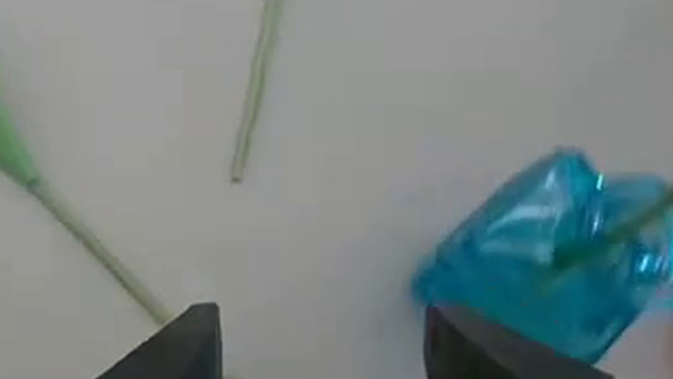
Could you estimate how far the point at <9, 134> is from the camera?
29.8 centimetres
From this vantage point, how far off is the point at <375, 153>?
36.1 centimetres
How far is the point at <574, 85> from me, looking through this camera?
40.9 centimetres
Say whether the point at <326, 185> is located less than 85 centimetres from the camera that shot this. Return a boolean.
true
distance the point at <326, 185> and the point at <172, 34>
10.8 centimetres
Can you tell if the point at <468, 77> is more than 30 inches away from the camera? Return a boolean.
false
